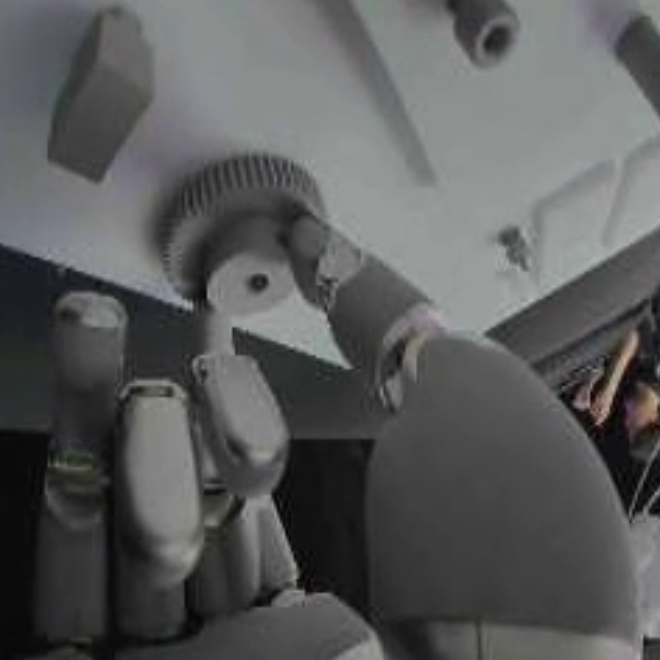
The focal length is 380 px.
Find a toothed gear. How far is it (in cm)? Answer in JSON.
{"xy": [233, 188], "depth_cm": 10.0}
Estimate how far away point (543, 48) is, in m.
0.08
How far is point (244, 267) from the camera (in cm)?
11.2
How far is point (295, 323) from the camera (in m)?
0.21
